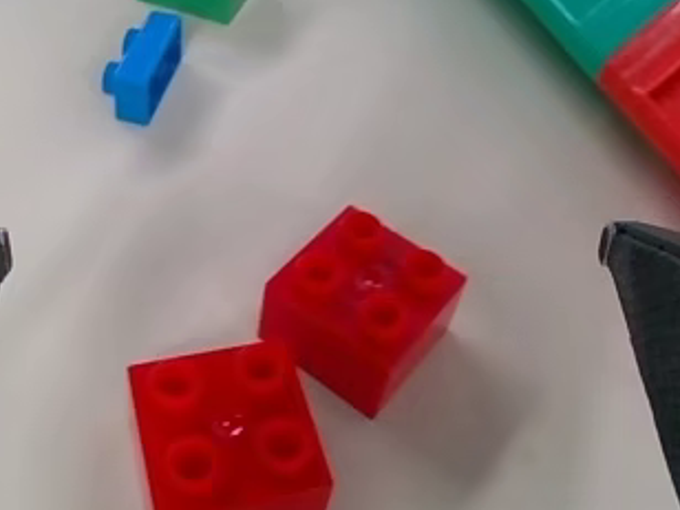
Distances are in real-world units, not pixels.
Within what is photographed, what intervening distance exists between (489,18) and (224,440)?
0.186 meters

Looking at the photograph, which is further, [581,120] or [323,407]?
[581,120]

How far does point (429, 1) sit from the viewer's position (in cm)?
28.9

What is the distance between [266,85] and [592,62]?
91 millimetres

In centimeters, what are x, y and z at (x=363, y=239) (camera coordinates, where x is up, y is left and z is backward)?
(0.3, -0.5, -18.7)

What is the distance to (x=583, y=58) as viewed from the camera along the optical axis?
0.763ft

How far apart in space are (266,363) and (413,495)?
0.041 meters

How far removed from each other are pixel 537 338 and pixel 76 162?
0.403ft

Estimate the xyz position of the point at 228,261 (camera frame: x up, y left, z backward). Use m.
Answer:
(-0.001, 0.027, -0.209)

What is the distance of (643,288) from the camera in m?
0.098

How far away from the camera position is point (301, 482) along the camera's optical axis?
15.0 centimetres

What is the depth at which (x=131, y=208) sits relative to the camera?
0.215 metres

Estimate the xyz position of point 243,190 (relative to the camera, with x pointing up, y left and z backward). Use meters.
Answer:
(0.017, 0.025, -0.224)

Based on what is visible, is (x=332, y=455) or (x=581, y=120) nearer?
(x=332, y=455)

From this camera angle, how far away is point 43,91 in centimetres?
23.7

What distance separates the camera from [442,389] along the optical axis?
193mm

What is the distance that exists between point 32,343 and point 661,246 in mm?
137

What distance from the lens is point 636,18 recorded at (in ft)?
0.729

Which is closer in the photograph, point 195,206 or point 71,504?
point 71,504

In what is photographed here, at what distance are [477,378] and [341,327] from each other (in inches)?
1.56

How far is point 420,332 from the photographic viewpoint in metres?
0.176
